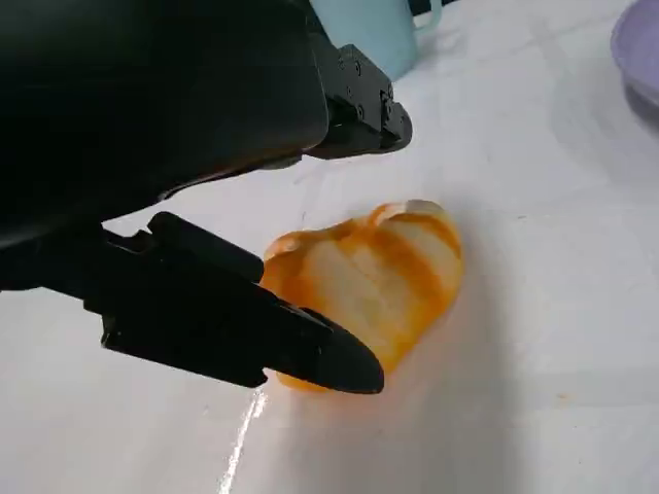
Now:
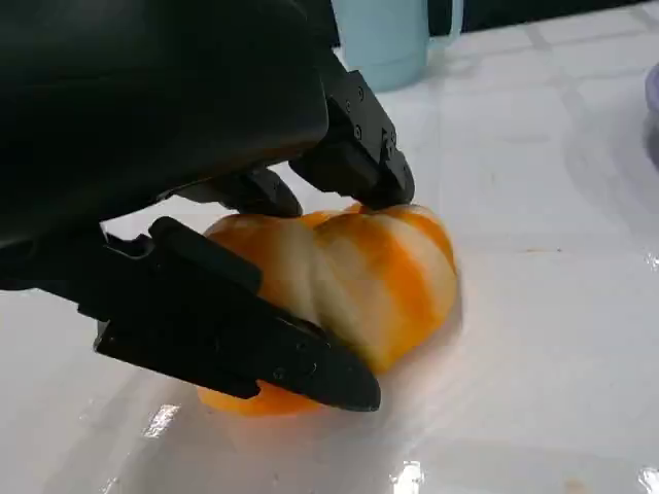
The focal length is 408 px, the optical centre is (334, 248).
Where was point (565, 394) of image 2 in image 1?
[558, 328]
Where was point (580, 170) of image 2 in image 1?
[564, 130]
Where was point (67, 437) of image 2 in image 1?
[199, 426]
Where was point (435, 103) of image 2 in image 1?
[431, 87]
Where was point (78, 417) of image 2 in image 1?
[203, 411]
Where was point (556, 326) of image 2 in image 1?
[549, 276]
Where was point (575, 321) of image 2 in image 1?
[564, 269]
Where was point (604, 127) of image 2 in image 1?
[586, 80]
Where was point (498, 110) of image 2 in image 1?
[489, 83]
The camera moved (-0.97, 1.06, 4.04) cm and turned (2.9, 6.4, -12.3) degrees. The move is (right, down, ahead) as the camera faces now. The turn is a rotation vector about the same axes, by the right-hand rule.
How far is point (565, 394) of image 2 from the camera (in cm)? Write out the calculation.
In image 1: (558, 328)
Lens distortion: small
With the camera's turn undone = (558, 328) rotated by (-2.9, -6.4, 12.3) degrees = (482, 385)
Parallax in x = 482 - 565 = -83 px
Pixels from centre = 482 - 334 = 148 px
Depth = (focal length * move right - pixels from centre * move ahead) / parallax = (408 * (-0.97) - 148 * 4.04) / (-83) = (-395.76 - 597.92) / (-83) = -993.68 / (-83) = 12.0 cm
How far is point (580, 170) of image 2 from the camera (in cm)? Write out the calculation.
In image 1: (564, 130)
Lens distortion: small
With the camera's turn undone = (564, 130) rotated by (-2.9, -6.4, 12.3) degrees = (522, 201)
Parallax in x = 522 - 580 = -58 px
Pixels from centre = 522 - 334 = 188 px
Depth = (focal length * move right - pixels from centre * move ahead) / parallax = (408 * (-0.97) - 188 * 4.04) / (-58) = (-395.76 - 759.52) / (-58) = -1155.28 / (-58) = 19.9 cm
